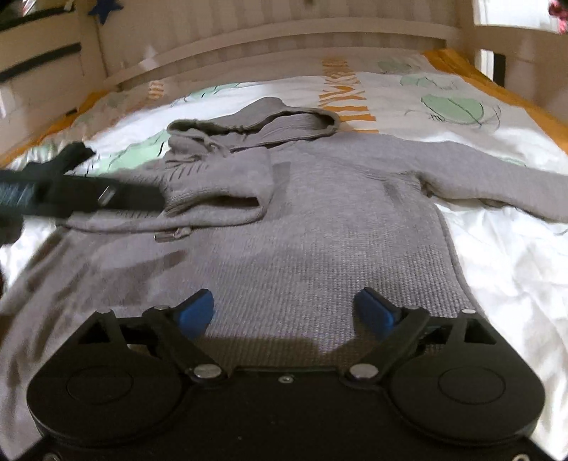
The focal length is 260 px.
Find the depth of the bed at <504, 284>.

12.4 centimetres.

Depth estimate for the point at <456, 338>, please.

6.4 centimetres.

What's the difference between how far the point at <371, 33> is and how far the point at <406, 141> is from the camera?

55.3 centimetres.

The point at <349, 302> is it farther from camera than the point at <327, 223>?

No.

